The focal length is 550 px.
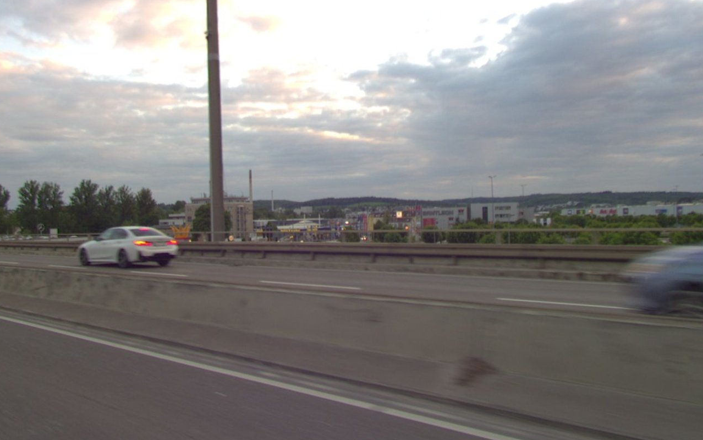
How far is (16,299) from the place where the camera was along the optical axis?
1085 cm

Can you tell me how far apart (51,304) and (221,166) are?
797 inches

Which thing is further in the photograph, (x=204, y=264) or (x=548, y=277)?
(x=204, y=264)

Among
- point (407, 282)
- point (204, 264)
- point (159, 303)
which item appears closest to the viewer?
point (159, 303)

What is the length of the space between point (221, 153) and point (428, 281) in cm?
1914

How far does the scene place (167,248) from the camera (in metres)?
17.4

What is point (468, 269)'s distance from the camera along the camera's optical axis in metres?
14.8

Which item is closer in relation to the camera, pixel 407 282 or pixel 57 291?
pixel 57 291

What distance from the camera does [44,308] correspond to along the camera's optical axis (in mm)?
9762

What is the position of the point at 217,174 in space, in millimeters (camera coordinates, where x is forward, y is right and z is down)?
(29465, -7335, -2402)

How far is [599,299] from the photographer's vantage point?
974 cm

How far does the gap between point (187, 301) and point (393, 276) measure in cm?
797

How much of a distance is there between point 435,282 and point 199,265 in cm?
1087

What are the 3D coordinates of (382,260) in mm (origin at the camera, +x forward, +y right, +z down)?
(17174, 933, 1218)

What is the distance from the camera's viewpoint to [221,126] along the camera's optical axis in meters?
29.8

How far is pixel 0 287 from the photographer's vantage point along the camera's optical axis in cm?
1202

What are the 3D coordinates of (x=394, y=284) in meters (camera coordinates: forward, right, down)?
(12.56, 0.97, 1.43)

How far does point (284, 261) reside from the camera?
1931 centimetres

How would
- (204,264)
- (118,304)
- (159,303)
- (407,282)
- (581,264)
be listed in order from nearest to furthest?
1. (159,303)
2. (118,304)
3. (407,282)
4. (581,264)
5. (204,264)

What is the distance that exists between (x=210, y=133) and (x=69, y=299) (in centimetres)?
2054

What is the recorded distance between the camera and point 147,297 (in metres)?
8.52

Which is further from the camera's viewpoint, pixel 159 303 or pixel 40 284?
pixel 40 284

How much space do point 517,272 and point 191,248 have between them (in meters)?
10.4
